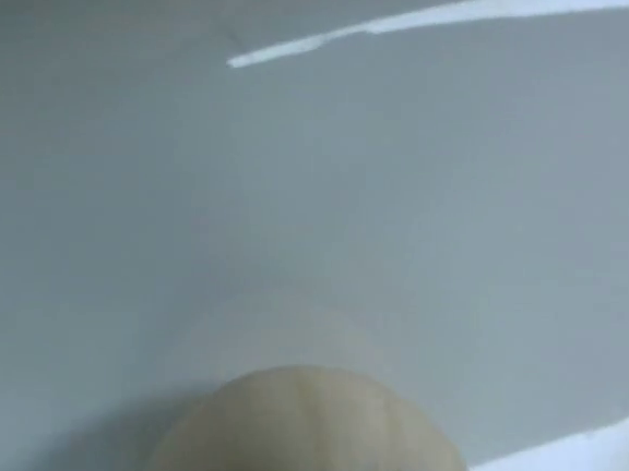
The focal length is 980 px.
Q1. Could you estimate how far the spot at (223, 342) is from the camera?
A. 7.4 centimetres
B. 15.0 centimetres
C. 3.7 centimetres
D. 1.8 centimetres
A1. B

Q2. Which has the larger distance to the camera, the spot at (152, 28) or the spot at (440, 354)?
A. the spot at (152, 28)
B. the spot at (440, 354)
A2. B

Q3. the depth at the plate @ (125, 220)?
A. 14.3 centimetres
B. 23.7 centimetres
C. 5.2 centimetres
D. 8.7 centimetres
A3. A

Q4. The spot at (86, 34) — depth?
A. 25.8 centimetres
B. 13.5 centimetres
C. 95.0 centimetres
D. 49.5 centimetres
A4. B

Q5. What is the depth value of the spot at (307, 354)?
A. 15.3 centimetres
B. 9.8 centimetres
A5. A

